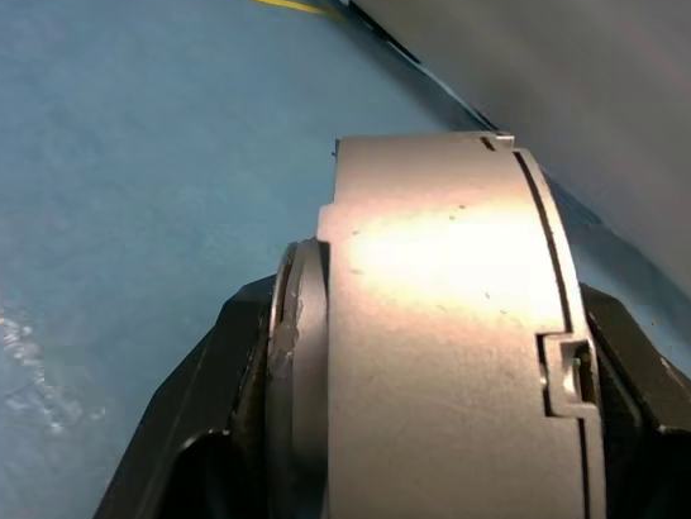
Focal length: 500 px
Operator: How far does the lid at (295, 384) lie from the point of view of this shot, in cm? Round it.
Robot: I'd estimate 7 centimeters.
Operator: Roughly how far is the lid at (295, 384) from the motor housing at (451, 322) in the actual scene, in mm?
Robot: 22 millimeters
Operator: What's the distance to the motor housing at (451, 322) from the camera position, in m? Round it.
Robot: Estimated at 0.06 meters.
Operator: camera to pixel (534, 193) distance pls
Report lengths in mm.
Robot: It's roughly 73 millimeters from the lens.
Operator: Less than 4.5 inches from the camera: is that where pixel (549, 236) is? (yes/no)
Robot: Yes.
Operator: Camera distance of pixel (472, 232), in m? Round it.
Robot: Pixel (472, 232) sits about 0.07 meters away.
